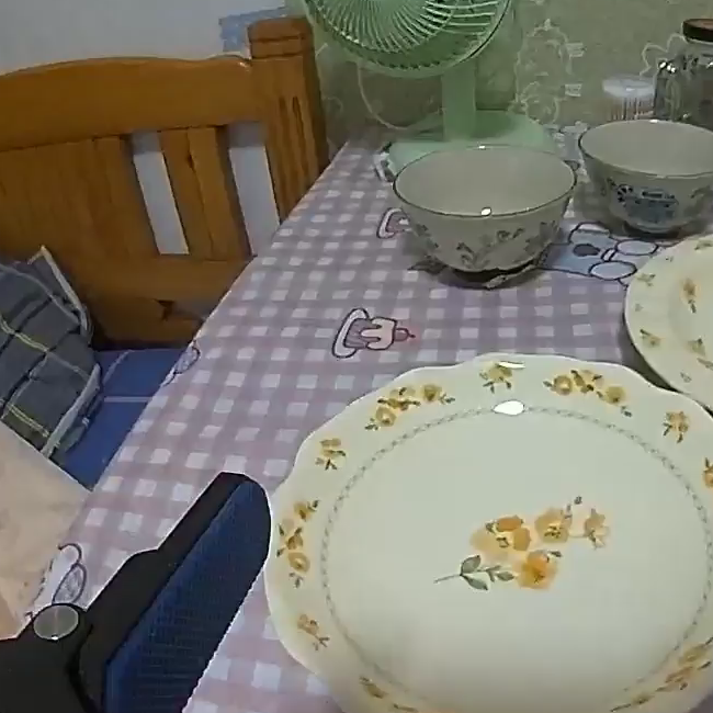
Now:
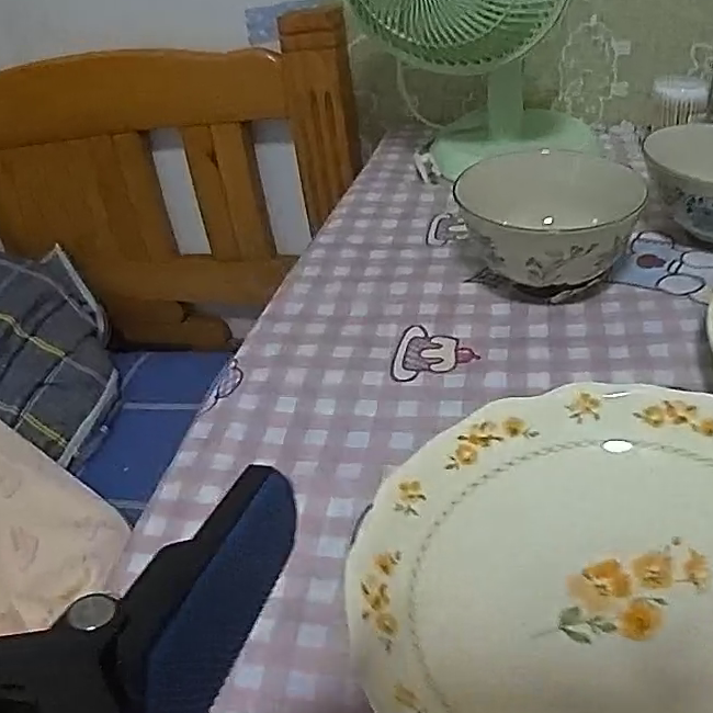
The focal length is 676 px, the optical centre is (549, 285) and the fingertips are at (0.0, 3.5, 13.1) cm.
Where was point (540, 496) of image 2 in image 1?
[452, 456]
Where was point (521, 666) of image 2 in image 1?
[421, 607]
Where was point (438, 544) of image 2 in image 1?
[354, 495]
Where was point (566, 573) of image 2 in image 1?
[471, 526]
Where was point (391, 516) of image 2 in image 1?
[311, 469]
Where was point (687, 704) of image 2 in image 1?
[573, 648]
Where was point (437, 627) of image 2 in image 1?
[345, 568]
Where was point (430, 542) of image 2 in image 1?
[347, 494]
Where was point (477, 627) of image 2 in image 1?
[383, 571]
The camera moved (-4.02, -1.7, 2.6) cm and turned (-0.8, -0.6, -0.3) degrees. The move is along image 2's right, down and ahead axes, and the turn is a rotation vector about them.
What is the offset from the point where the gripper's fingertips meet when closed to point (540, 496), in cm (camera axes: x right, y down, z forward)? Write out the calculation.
Match in image 1: (452, 456)
Lens distortion: small
Without the rotation = (452, 456) rotated by (0.8, 0.6, 0.3) degrees = (459, 445)
Shift in x = 459 - 540 = -81 px
Pixels from centre = 459 - 549 = -90 px
Depth = (focal length * move right - pixels from centre * move ahead) / shift = (676 * (-4.02) - (-90) * 2.6) / (-81) = (-2717.52 - (-234)) / (-81) = -2483.52 / (-81) = 30.7 cm
Right of the camera ~ -0.5 cm
Down from the camera ~ 9.9 cm
Offset = (right, down, depth) - fingertips = (-0.5, 9.9, 30.7) - (0.0, 3.5, 13.1) = (-0.5, 6.4, 17.6) cm
Between the fingers? no
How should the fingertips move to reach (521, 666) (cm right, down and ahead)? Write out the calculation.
Match in image 1: (421, 607)
Lens distortion: too large to triangulate
Estimated depth ~ 22.9 cm
Right of the camera ~ -1.1 cm
Down from the camera ~ 14.6 cm
Offset = (right, down, depth) - fingertips = (-1.1, 14.6, 22.9) - (0.0, 3.5, 13.1) = (-1.1, 11.1, 9.8) cm
Between the fingers? no
